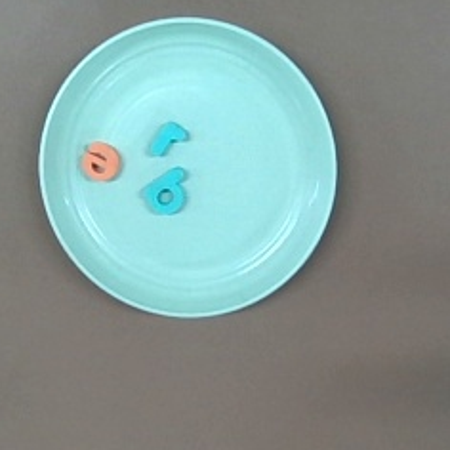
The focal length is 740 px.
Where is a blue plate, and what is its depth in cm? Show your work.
Location: (248, 178)
Opposite edges: (188, 18), (188, 315)
Apparent size = 315 − 18 = 297 px
Physical size ≈ 19.9 cm
Distance from the camera = focal length × physical size / apparent size = 740 × 19.9 / 297 = 49.6 cm
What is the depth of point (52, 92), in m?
0.505
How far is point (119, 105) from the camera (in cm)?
49.9
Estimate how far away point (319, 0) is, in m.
0.485
